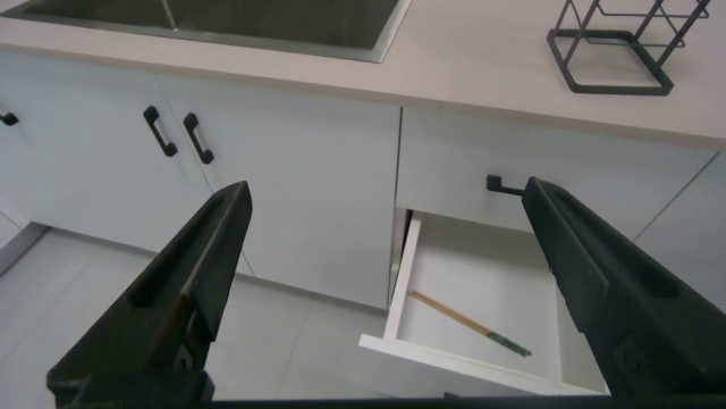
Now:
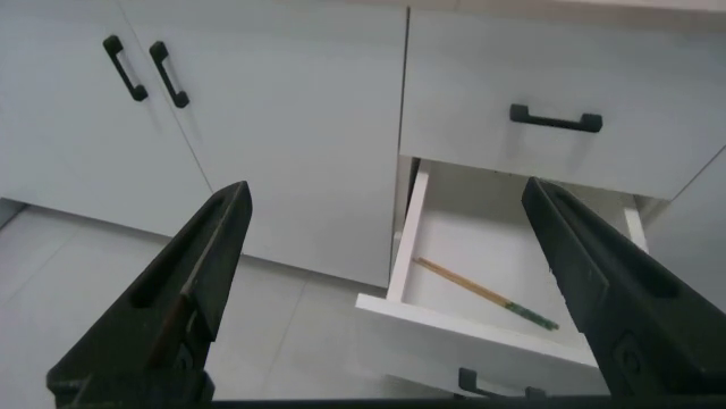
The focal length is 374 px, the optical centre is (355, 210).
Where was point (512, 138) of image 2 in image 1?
[489, 201]
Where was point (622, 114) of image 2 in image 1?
[579, 187]
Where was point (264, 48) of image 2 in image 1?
[282, 124]
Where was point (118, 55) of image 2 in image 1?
[155, 122]
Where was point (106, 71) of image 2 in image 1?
[140, 131]
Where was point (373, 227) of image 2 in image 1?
[373, 261]
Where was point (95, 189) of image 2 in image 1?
[120, 219]
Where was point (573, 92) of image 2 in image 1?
[539, 170]
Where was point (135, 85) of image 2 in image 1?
[167, 143]
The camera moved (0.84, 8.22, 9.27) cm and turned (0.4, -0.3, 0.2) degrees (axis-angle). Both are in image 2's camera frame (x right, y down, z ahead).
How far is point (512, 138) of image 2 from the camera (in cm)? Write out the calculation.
Match in image 1: (489, 201)
Lens distortion: small
Corrected for the turn = (489, 201) rotated by (-0.4, 0.3, -0.2) degrees = (491, 203)
Disparity in y = 203 - 138 = 65 px
Pixels from centre = 203 - 210 = -7 px
Depth = (focal length * move down - pixels from centre * move ahead) / disparity = (374 * 8.22 - (-7) * 9.27) / 65 = (3074.28 - (-64.89)) / 65 = 3139.17 / 65 = 48.3 cm
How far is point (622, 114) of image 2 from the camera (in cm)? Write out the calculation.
Match in image 1: (579, 187)
Lens distortion: small
Corrected for the turn = (579, 187) rotated by (-0.4, 0.3, -0.2) degrees = (581, 189)
Disparity in y = 189 - 114 = 75 px
Pixels from centre = 189 - 210 = -21 px
Depth = (focal length * move down - pixels from centre * move ahead) / disparity = (374 * 8.22 - (-21) * 9.27) / 75 = (3074.28 - (-194.67)) / 75 = 3268.95 / 75 = 43.6 cm
